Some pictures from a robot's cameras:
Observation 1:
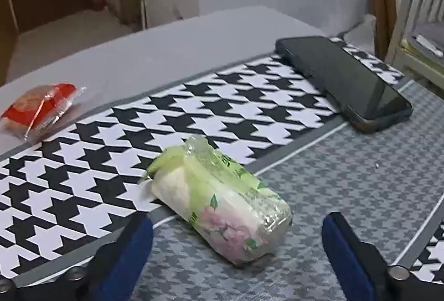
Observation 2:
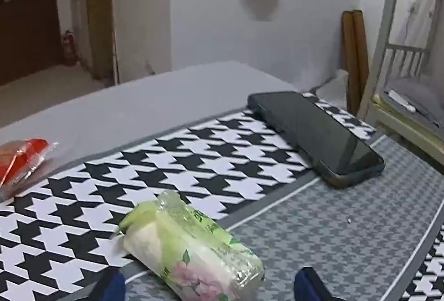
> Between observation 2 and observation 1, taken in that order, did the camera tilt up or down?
down
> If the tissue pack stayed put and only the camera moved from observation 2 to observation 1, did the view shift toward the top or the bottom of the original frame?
the bottom
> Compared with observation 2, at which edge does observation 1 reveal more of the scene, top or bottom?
bottom
